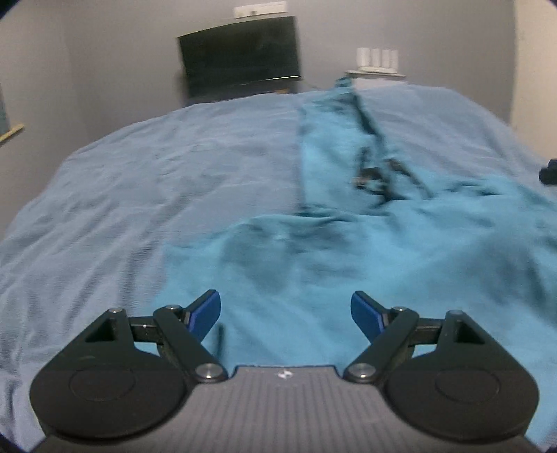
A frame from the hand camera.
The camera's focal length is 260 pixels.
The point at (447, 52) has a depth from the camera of 137.0 cm.
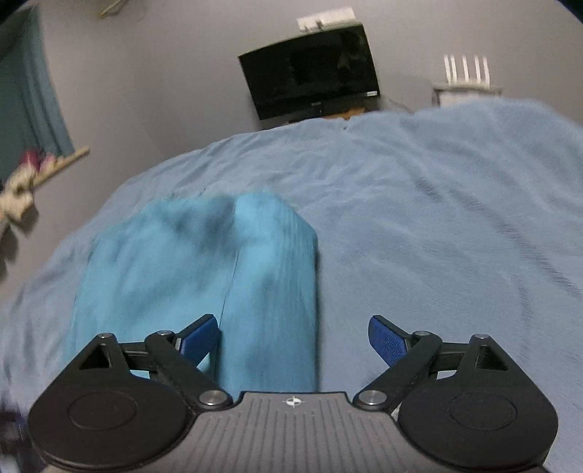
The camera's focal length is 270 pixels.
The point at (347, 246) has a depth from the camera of 30.7 cm.
